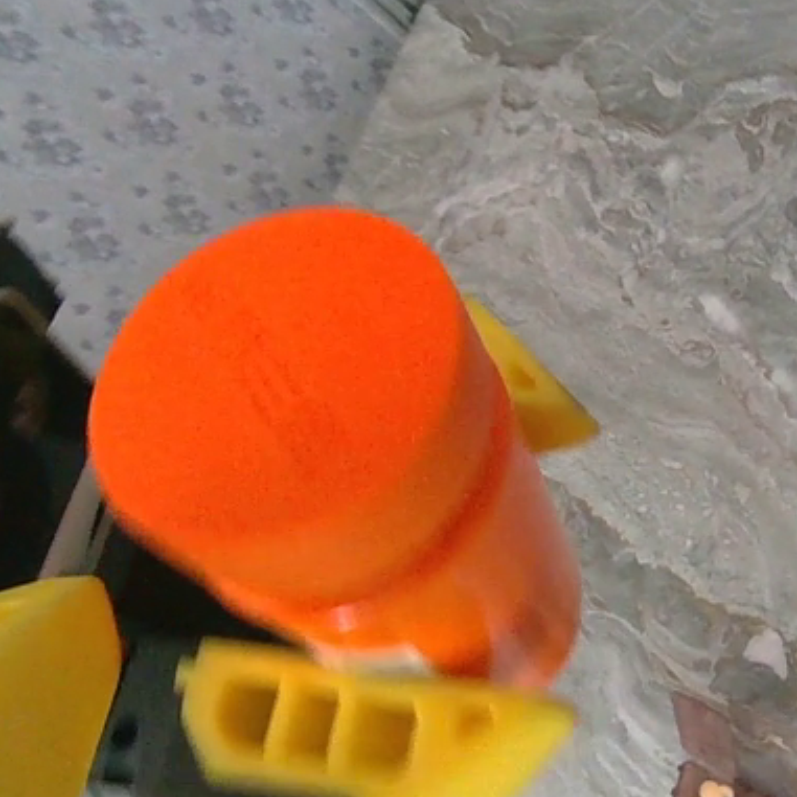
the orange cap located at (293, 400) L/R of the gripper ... left
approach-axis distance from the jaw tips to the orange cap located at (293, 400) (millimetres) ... 12
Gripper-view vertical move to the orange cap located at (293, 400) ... up
